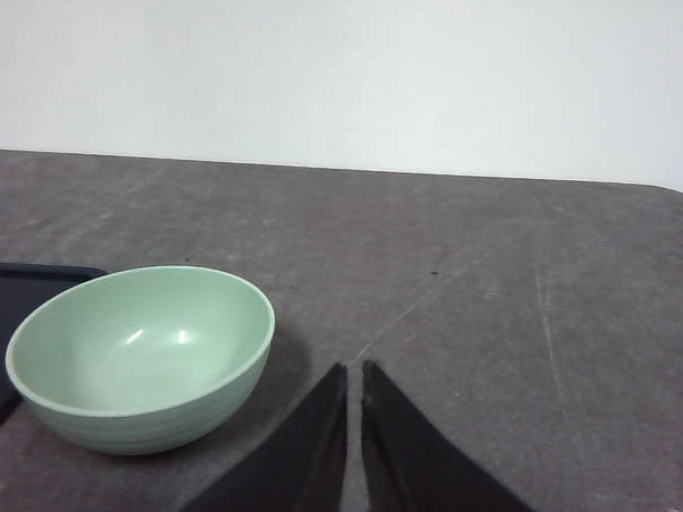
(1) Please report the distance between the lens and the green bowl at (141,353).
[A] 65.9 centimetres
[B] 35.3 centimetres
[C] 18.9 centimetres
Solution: [B] 35.3 centimetres
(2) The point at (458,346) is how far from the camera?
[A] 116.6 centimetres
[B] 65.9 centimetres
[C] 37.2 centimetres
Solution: [C] 37.2 centimetres
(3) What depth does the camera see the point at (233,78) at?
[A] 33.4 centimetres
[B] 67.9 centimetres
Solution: [B] 67.9 centimetres
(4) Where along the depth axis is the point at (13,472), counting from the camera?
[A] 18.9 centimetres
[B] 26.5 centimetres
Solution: [B] 26.5 centimetres
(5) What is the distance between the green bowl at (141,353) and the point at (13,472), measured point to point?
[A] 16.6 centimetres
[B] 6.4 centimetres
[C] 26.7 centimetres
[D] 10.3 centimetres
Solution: [D] 10.3 centimetres
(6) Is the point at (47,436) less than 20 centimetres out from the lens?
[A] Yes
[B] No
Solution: [B] No
